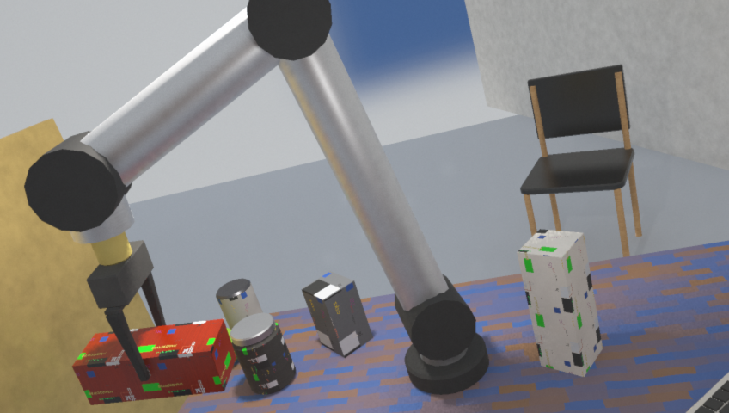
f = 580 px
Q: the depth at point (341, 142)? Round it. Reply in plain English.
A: The distance between the lens and point (341, 142) is 75 cm.
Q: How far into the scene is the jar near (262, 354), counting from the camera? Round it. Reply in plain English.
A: In camera coordinates, the jar near (262, 354) has a depth of 97 cm.
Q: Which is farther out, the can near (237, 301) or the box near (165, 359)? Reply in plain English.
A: As for the can near (237, 301) and the box near (165, 359), the farther away is the can.
